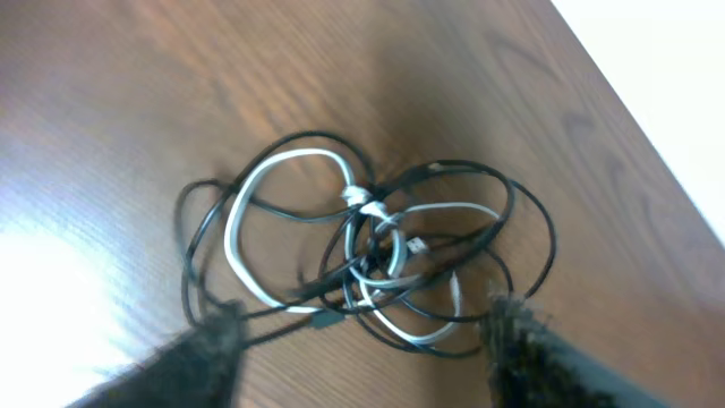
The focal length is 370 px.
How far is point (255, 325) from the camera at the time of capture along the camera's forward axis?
0.285m

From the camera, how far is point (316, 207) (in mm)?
306

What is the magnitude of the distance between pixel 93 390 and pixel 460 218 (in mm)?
323

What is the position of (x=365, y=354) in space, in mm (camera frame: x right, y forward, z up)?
(5, 321, -133)

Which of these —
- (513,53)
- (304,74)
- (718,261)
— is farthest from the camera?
(718,261)

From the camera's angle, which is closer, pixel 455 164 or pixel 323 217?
pixel 323 217

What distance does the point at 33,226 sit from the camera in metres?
0.232

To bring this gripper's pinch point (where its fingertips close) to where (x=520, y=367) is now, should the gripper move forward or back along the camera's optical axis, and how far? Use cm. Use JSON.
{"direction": "back", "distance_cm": 2.4}

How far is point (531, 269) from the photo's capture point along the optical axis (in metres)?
0.401

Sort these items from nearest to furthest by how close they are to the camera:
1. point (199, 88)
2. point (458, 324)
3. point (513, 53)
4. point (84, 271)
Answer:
point (84, 271), point (199, 88), point (458, 324), point (513, 53)

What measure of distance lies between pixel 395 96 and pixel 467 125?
8.4 centimetres

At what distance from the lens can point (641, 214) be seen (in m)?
0.484

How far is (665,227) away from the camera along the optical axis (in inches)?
19.85

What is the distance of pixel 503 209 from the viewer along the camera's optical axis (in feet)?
1.270

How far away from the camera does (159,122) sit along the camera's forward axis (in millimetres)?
262

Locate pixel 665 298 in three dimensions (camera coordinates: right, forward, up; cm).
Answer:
(42.1, 50.0, -13.2)

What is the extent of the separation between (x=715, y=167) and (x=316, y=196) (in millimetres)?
515

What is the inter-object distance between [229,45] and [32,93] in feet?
0.427

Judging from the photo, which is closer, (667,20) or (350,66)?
(350,66)

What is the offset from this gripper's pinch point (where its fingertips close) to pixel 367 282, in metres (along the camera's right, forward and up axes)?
(0.007, 0.213, -0.033)

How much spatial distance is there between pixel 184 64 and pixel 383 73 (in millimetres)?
165

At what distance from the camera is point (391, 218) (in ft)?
1.074

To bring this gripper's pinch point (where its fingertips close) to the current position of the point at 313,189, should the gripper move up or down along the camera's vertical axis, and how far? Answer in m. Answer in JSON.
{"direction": "up", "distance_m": 0.045}

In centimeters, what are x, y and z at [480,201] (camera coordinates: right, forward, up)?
(12.4, 37.5, 0.1)

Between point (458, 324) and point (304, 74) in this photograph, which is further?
point (458, 324)

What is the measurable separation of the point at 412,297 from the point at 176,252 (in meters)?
0.204

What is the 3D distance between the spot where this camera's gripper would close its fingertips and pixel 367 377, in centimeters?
25.6
